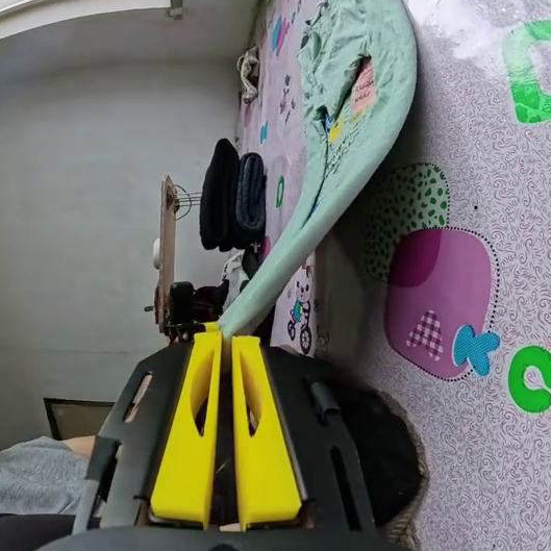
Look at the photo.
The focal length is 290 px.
If I'm looking through this camera, how far away is pixel 342,272? I need it in metres. Reply in plain English.
Answer: 0.7 m from the camera.
depth check: pixel 126,75 vs pixel 373,332, which is farther
Reply in plain English.
Answer: The farther one is pixel 126,75.
What's the depth to pixel 171,220? I need it in metres. Reply in plain English.
Answer: 2.1 m or so.
depth from camera for pixel 11,291
I need it in metres. Reply in plain English.
Answer: About 2.3 m from the camera.
Guess how far pixel 1,302 is from the lens. I need it in metres. Reply in plain English.
Answer: It's roughly 2.3 m from the lens.
